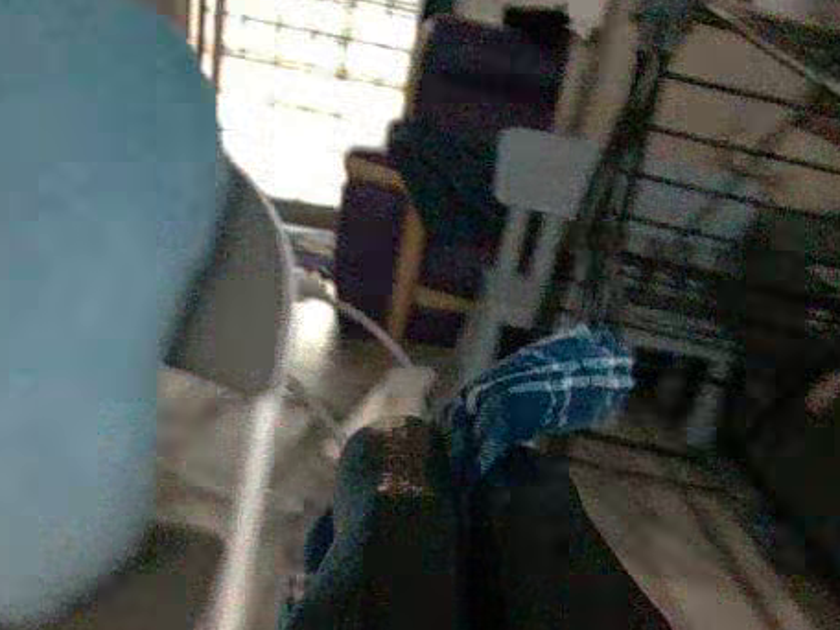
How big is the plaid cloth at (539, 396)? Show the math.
Actual size ≈ 2.3 cm
Opposite edges: (450, 441), (628, 353)
Size in the image = √((628 - 450)² + (441 - 353)²) = 199 px
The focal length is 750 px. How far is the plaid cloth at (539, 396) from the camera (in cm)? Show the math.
Distance from the camera = focal length × actual size / size in the image = 750 × 2.3 / 199 = 8.7 cm
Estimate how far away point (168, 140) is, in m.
0.474
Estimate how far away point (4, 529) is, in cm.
49.1
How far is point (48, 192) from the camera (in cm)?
46.5
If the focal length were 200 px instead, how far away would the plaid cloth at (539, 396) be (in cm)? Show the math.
Distance from the camera = focal length × actual size / size in the image = 200 × 2.3 / 199 = 2.3 cm
